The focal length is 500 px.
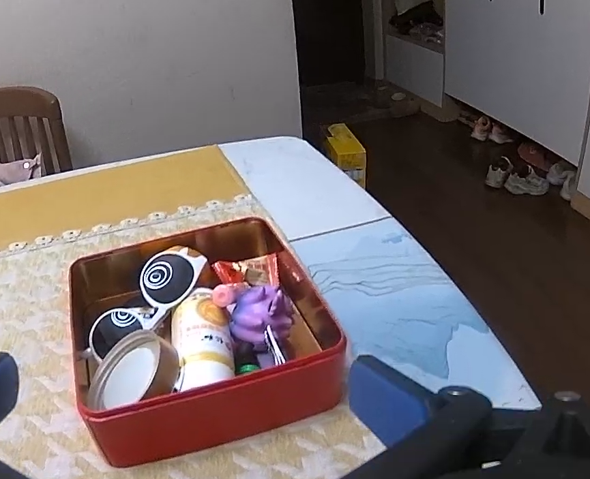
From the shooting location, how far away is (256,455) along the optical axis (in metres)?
0.330

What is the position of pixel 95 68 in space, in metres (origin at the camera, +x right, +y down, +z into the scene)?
(-0.530, -0.475, 1.257)

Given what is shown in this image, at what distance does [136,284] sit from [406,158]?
214.0cm

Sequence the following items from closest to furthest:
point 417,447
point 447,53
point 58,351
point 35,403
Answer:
point 417,447, point 35,403, point 58,351, point 447,53

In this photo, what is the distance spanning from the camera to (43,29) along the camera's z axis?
1.146 m

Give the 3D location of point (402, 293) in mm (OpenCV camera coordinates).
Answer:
(104, 50, 478)

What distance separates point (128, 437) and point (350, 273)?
277mm

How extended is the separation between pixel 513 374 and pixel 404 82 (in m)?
2.924

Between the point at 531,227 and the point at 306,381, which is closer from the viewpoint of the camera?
the point at 306,381

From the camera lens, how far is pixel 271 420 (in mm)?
341

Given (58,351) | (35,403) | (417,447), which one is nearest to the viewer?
(417,447)

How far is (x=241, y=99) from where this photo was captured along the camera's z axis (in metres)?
1.471

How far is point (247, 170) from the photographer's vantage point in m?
0.692

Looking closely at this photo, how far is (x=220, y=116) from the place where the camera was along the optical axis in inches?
57.98

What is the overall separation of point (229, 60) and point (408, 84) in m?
1.917

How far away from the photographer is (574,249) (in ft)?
5.836

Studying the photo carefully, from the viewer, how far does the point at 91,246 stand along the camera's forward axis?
1.792ft

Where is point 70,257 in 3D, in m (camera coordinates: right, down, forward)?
(-0.250, 0.020, 0.530)

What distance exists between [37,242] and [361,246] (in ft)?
1.239

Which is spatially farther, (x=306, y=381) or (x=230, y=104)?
(x=230, y=104)

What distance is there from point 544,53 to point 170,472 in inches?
87.23

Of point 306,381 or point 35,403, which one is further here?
point 35,403

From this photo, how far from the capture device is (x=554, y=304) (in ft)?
5.068
